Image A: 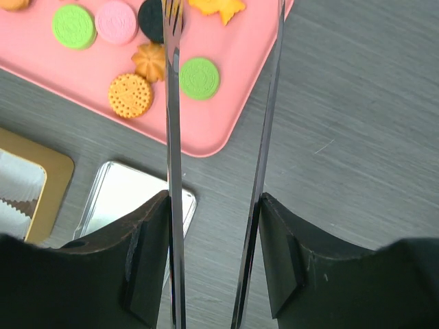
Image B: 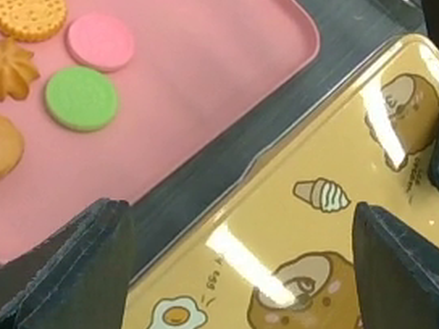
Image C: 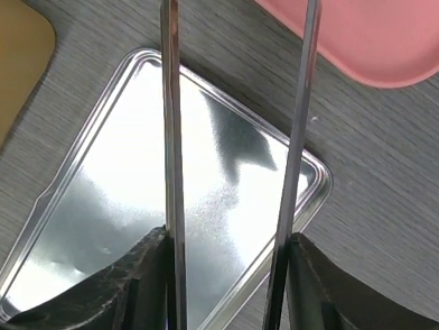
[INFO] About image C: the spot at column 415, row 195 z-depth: 22.6 cm
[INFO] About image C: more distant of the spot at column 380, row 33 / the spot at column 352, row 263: the spot at column 352, row 263
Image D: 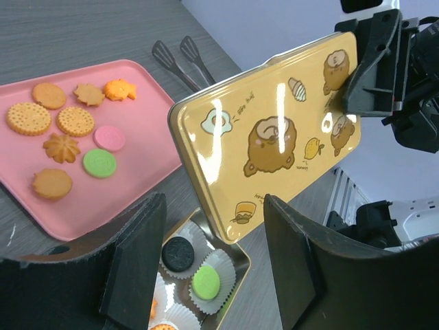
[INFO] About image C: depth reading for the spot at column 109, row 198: 23.8 cm
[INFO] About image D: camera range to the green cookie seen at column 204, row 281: 36.8 cm
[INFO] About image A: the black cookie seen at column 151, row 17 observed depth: 27.6 cm
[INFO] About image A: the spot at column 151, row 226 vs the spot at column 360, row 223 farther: the spot at column 360, row 223
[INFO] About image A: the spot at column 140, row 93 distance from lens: 28.9 cm
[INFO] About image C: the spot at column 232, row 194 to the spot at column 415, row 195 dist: 9.7 cm
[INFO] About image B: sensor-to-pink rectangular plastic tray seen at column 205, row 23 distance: 46.6 cm
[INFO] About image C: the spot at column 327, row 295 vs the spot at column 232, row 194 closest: the spot at column 327, row 295
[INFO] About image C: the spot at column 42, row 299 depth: 26.0 cm
